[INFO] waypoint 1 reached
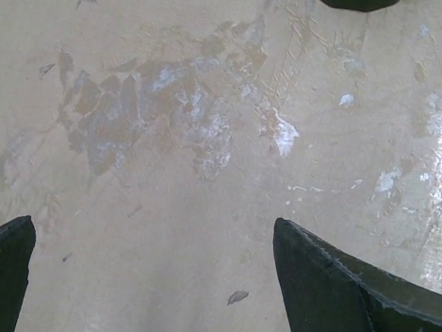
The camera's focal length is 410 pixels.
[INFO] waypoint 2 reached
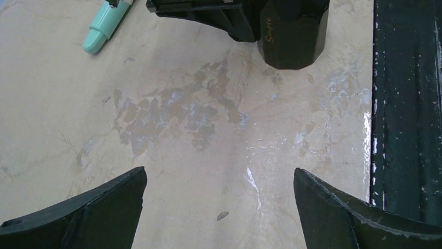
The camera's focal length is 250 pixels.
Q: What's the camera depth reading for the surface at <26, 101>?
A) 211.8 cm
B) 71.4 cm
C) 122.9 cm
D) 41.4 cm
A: D
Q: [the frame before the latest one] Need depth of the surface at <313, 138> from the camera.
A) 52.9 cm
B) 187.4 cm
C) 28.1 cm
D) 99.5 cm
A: C
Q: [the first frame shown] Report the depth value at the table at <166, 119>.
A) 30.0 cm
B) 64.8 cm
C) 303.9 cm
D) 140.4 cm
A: A
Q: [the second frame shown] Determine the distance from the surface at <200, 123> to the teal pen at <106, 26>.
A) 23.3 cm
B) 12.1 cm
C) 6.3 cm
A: A
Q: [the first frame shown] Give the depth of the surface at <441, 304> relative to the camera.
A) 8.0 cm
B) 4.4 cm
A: A
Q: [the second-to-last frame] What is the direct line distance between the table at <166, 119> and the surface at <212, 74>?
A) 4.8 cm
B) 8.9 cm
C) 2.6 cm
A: A
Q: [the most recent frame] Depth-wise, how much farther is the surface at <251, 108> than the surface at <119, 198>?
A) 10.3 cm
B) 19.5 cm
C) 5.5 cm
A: B
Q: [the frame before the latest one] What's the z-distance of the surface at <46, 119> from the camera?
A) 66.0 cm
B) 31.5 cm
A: B
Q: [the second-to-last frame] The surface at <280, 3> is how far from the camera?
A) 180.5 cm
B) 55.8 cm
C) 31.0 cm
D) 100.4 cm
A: C
